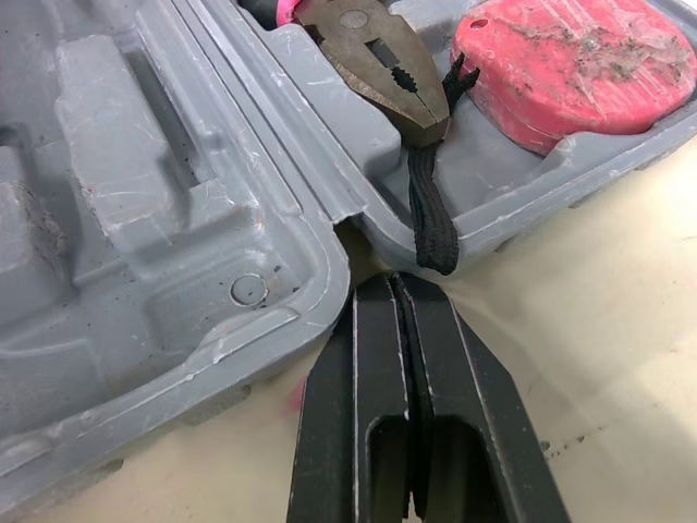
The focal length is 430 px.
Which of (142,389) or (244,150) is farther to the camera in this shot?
(244,150)

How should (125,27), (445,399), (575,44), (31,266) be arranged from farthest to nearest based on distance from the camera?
(125,27) → (575,44) → (31,266) → (445,399)

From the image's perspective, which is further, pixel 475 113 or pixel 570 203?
pixel 475 113

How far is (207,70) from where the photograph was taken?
0.099 m

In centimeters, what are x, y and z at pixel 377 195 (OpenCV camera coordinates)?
(0.5, -1.2, 7.9)

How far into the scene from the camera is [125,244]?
3.26 inches

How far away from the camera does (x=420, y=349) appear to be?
2.62 inches

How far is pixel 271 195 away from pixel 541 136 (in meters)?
0.063

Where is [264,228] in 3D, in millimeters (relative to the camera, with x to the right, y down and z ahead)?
(-18, -7, 93)

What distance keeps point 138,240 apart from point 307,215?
3.4 centimetres

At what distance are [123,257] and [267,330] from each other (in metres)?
0.042

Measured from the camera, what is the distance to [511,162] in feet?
0.338

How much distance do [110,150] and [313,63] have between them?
0.049m

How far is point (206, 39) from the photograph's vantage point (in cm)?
10.4

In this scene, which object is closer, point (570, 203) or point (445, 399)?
point (445, 399)

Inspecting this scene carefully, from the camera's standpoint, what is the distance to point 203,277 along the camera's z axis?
90mm

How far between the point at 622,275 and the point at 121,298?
111mm

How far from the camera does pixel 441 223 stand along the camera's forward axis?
7.3 centimetres

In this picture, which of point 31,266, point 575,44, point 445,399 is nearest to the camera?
point 445,399

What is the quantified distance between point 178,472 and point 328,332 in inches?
1.66

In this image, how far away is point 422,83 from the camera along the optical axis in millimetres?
97

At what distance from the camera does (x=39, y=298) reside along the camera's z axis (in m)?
0.081

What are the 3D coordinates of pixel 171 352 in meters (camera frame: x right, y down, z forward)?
(-0.034, 0.018, 0.082)
